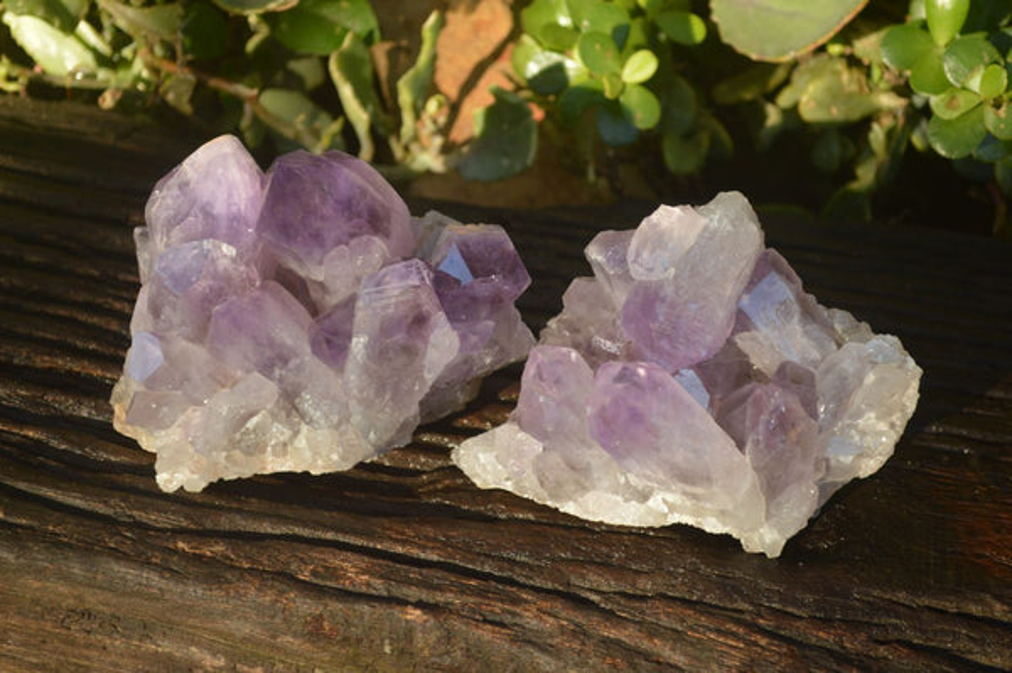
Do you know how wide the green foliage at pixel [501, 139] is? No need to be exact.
2 centimeters
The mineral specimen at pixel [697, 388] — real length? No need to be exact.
12 centimeters
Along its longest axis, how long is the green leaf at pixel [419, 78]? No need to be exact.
4 centimeters
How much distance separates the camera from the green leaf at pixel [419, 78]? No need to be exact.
61 centimeters
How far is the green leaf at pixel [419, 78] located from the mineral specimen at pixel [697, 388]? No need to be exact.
19 centimeters
